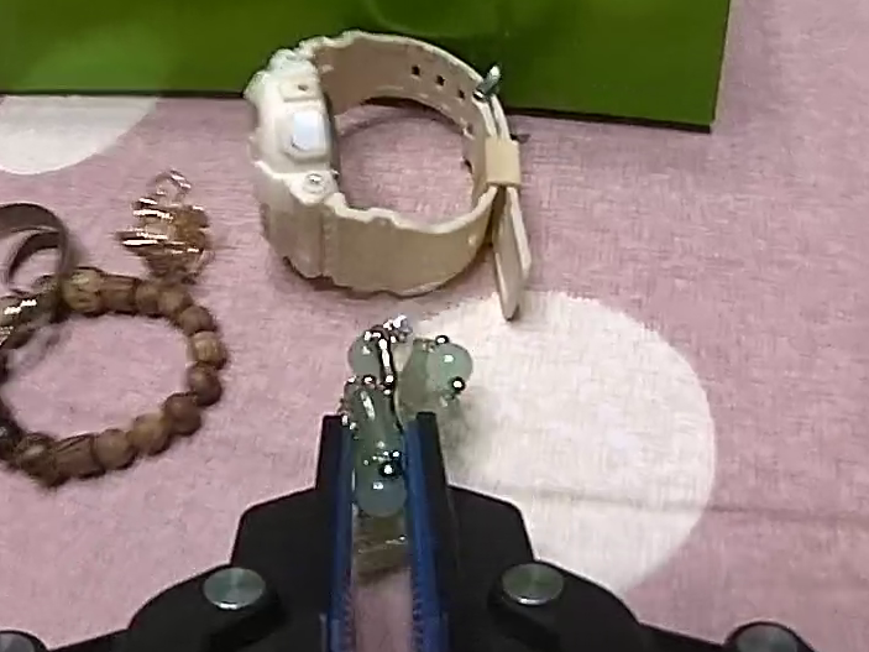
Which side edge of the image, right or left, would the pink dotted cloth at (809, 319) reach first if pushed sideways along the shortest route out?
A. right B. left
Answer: A.
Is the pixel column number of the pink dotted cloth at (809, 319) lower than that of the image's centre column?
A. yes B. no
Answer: B.
